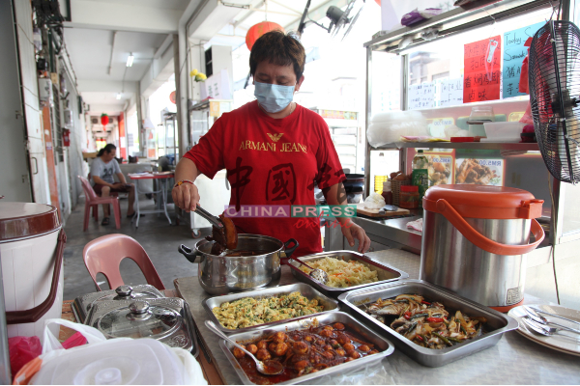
### Is the spot at [555, 41] located more distant from the camera compared to the fried food in tray located at [304, 352]?
Yes.

### How much is the distance from the spot at [249, 242] to the stainless steel pot located at [479, 241] (cm)? Number only.
61.6

### Distance from the glass food cover located at [146, 320] to the spot at [488, 271] (cm)? Number only.
75.9

### Say the depth of the spoon located at [259, 364]. Give it in cm. Number only.
75.9

### the stainless steel pot located at [479, 241] further than 190 centimeters from cam
No.

### depth of the rice cooker lid located at [483, 202]
Give it in cm. Number only.
96.2

### what is distance of the glass food cover located at [146, 320] to the camera
Give it in cm. Number only.
83.9

### Who is nearer to the camera, the spot at [249, 242] or the spot at [488, 271]?
spot at [488, 271]

